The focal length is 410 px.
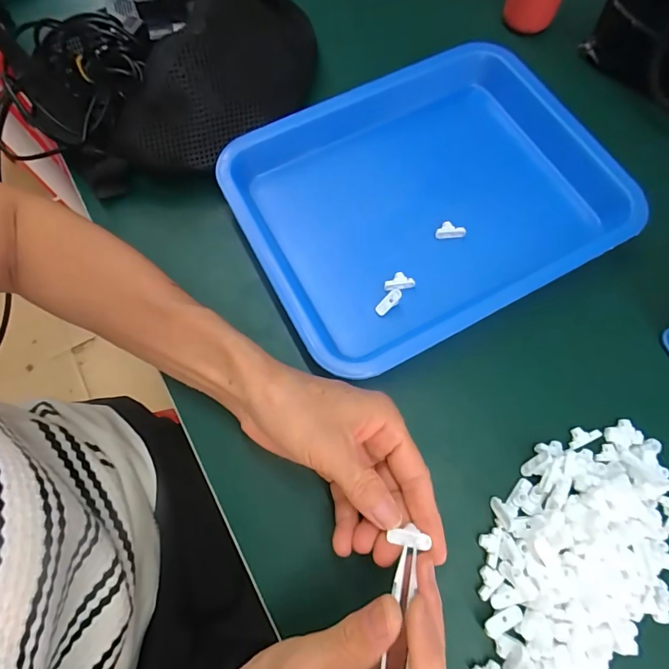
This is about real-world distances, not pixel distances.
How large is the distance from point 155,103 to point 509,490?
373mm

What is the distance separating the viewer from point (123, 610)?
11.77 inches

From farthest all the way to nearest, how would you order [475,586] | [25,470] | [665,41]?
[665,41], [475,586], [25,470]

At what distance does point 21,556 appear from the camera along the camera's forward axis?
206mm

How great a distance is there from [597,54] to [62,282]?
0.504 meters

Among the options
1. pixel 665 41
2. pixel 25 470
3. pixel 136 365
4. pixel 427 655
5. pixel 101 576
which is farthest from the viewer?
pixel 136 365

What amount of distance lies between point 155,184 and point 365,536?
0.308 m

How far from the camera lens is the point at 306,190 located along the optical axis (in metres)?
0.356

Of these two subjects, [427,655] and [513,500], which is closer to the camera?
[427,655]

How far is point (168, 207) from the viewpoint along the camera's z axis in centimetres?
34.3

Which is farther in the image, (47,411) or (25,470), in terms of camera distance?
(47,411)

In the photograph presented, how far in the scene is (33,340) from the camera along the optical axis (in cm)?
107.5

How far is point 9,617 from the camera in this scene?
20.0 cm

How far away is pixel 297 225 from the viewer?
35.0 centimetres

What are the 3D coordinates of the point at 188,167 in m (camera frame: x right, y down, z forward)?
(-0.116, -0.132, 0.324)

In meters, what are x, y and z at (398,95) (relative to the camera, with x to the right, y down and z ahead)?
(0.056, -0.211, 0.361)

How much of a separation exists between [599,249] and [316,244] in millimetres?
214

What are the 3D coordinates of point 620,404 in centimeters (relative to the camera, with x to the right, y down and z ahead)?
(20.2, 4.9, 28.9)

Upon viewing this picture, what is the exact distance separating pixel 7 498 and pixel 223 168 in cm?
25.6

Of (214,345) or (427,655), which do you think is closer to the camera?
(427,655)

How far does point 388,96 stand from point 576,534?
36.0 cm

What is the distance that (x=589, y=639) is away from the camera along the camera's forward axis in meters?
0.230

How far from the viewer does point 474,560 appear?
0.261 metres
